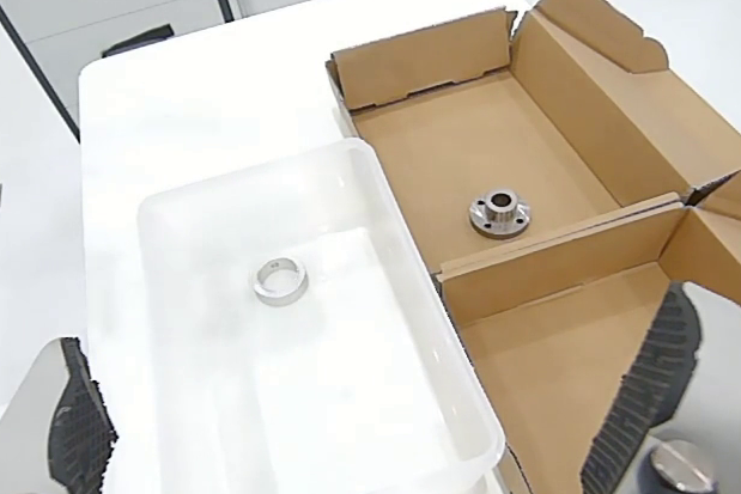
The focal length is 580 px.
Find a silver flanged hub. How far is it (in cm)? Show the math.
Location: (500, 211)
Edges: (469, 212), (529, 212)
Size in the image = 529 - 469 = 60 px
Actual size: about 5.5 cm
Distance from the camera = focal length * actual size / size in the image = 580 * 5.5 / 60 = 53.2 cm
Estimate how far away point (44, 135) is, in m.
1.694
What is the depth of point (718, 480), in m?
0.076
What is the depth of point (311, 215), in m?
0.539
